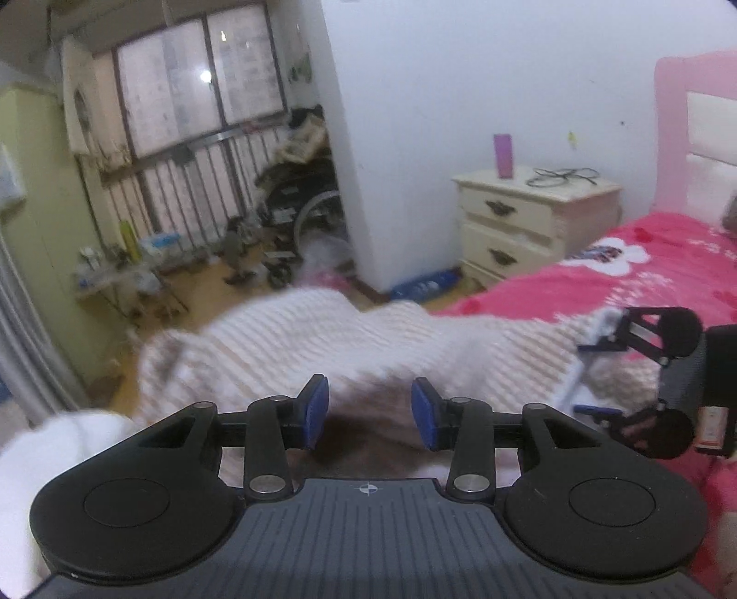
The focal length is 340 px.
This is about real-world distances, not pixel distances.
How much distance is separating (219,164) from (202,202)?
34.0cm

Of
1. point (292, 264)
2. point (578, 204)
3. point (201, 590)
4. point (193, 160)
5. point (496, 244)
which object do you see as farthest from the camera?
point (193, 160)

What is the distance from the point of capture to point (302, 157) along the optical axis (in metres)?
1.45

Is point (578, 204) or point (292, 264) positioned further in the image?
point (292, 264)

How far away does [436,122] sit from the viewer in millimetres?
1194

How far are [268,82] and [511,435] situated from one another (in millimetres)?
3018

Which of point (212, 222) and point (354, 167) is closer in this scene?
point (354, 167)

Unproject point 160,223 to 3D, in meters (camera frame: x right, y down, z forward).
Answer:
(-1.716, -0.737, 2.460)

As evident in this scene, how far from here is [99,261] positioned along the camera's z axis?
1.41 m

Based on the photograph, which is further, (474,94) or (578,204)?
(474,94)

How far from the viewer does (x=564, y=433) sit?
3.16 inches

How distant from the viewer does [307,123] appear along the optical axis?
138.4 cm

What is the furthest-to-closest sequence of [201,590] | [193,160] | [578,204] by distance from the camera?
1. [193,160]
2. [578,204]
3. [201,590]

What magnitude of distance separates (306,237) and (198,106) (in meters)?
1.76

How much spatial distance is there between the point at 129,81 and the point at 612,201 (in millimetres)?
3304

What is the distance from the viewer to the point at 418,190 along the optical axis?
4.303 feet

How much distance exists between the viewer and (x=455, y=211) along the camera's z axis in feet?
4.54

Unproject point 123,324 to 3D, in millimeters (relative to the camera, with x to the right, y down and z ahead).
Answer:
(-1454, 68, 1702)

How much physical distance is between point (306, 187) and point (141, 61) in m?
2.13

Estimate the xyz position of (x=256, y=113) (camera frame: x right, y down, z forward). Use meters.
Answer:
(-0.896, -1.602, 2.380)

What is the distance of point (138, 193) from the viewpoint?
227.6 cm

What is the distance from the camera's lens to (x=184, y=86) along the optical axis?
2.08 metres

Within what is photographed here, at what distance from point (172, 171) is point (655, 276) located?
3.00 meters
